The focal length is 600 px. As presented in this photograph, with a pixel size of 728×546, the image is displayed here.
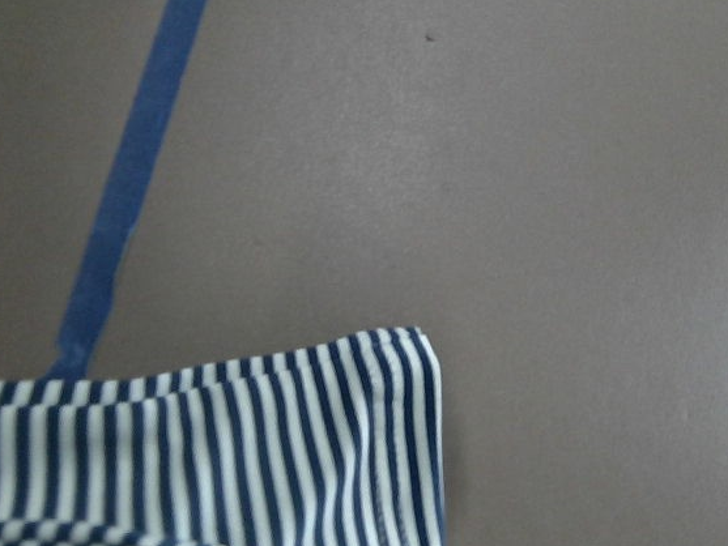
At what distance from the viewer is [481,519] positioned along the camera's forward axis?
0.600 ft

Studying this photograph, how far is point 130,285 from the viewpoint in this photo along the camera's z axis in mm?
154

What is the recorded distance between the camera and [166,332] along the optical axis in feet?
0.507

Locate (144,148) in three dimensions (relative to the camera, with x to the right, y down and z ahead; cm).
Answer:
(-5.8, -3.3, 16.1)

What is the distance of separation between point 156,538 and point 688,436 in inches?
7.40

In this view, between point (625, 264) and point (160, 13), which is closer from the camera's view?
point (160, 13)

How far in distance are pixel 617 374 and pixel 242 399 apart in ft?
0.443

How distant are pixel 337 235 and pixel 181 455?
7.4cm

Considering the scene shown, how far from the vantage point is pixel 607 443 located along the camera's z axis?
0.681 ft

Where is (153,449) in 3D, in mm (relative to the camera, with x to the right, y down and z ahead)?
(-51, 43, 146)

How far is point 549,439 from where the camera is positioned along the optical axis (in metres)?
0.198

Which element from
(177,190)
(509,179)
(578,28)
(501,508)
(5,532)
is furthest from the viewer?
(578,28)

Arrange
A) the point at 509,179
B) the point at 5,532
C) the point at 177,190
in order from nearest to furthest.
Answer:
the point at 5,532 < the point at 177,190 < the point at 509,179

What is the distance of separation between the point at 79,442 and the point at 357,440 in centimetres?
6.9

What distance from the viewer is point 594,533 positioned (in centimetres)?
19.9

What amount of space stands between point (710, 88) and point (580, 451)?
0.546ft

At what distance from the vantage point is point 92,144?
155 millimetres

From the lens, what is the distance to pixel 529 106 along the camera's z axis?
217mm

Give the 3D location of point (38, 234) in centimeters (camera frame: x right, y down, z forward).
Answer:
(-7.9, -0.9, 14.7)

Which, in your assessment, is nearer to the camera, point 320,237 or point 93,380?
point 93,380

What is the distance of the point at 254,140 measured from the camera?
0.567 feet

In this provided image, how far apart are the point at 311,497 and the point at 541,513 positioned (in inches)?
3.24
